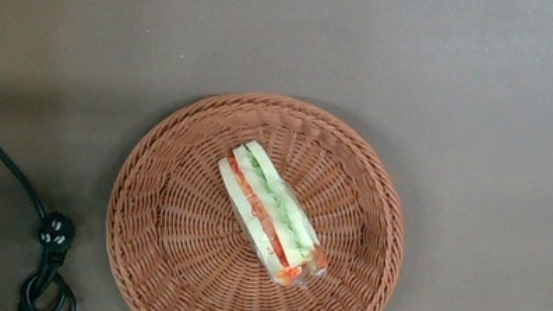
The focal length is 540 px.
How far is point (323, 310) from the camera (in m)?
0.58
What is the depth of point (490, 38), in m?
0.56
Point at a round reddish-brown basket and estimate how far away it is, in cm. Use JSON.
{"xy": [189, 274], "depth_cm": 58.9}
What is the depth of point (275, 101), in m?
0.52
